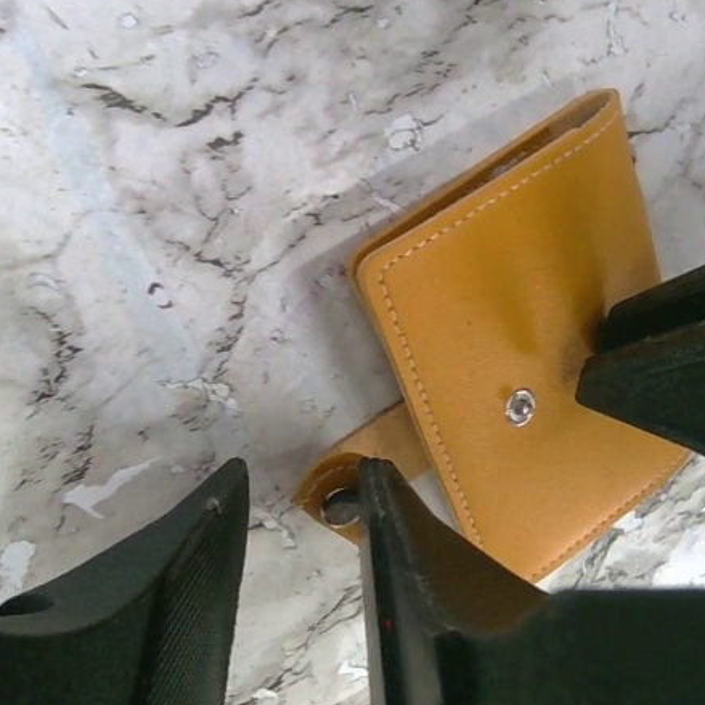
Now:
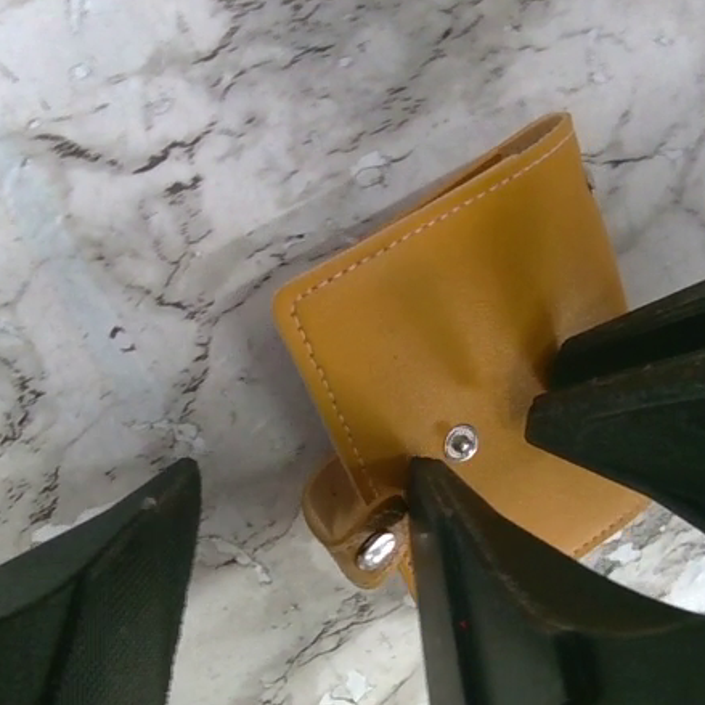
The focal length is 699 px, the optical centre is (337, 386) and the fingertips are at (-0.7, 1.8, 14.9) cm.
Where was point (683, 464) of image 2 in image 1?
out of view
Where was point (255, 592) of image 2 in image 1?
[280, 557]
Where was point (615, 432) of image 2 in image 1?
[669, 388]
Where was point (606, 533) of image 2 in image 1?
[638, 498]
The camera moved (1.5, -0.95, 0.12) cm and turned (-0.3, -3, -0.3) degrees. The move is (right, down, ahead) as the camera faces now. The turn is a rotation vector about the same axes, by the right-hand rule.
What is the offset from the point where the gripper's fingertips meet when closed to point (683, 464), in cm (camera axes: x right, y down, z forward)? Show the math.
In image 1: out of view, so can't triangulate
Depth ~ 12.9 cm
Right of the camera = (x - centre x) * depth / focal length = (683 - 337) * 12.9 / 699 = 6.4 cm
Down from the camera = (y - centre y) * depth / focal length = (464 - 386) * 12.9 / 699 = 1.4 cm
Offset = (right, down, depth) - fingertips = (6.4, 1.4, 12.9) - (-0.7, 1.8, 14.9) = (7.1, -0.4, -2.0) cm
Would closing now pinch that exact spot? no
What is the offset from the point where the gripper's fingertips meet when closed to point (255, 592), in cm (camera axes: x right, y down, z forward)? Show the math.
In image 1: (280, 557)
Lens distortion: small
With the camera's turn undone = (280, 557) rotated by (0.3, 3, 0.3) degrees = (316, 552)
Disparity in x = 316 - 255 = 61 px
Pixels from centre = 316 - 337 = -21 px
Depth = (focal length * move right - pixels from centre * move ahead) / disparity = (699 * 1.5 - (-21) * 0.12) / 61 = (1048.5 - (-2.52)) / 61 = 1051.02 / 61 = 17.2 cm
Right of the camera = (x - centre x) * depth / focal length = (255 - 337) * 17.2 / 699 = -2.0 cm
Down from the camera = (y - centre y) * depth / focal length = (592 - 386) * 17.2 / 699 = 5.1 cm
Offset = (right, down, depth) - fingertips = (-2.0, 5.1, 17.2) - (-0.7, 1.8, 14.9) = (-1.3, 3.3, 2.3) cm
Would closing now pinch that exact spot? no
